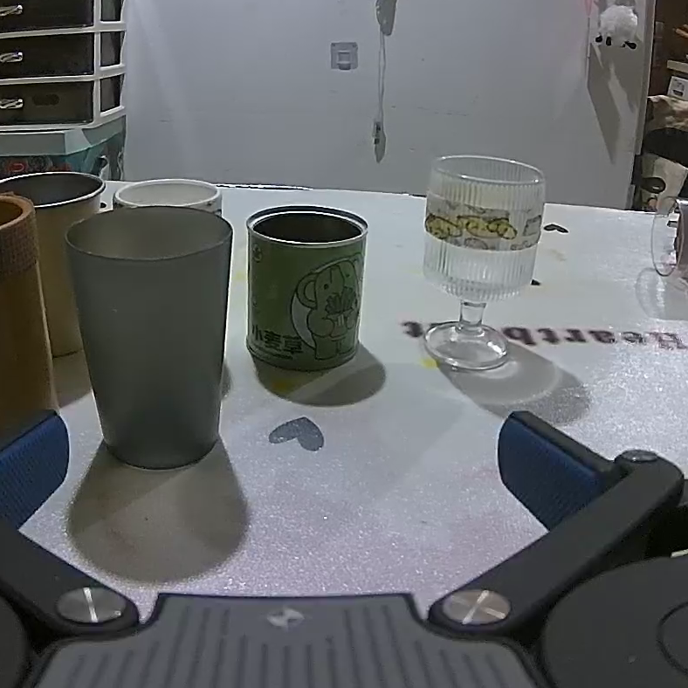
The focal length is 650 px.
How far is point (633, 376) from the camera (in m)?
0.38
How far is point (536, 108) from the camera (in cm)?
124.7
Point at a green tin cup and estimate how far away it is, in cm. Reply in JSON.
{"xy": [306, 251], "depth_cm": 36.2}
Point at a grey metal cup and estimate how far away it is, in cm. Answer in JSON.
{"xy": [151, 271], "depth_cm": 25.5}
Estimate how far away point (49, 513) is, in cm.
26.3
